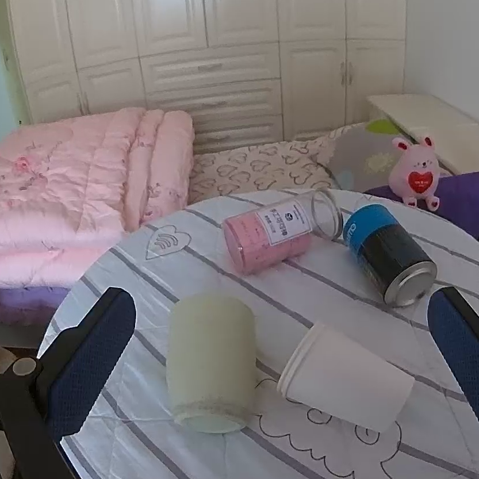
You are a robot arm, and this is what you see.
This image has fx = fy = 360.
Reading the photo right to left like a line of Arabic text, do you come to the cup before or after the photo's centre?
Before.

If the pink jar and the cup were slid sideways until both sat on one line of sight from the camera, which would block the view of the other, the cup or the pink jar?
The cup.

If a reach ended at the pink jar instead of the cup, which way must the arm go to fix it, right or left?
Right.

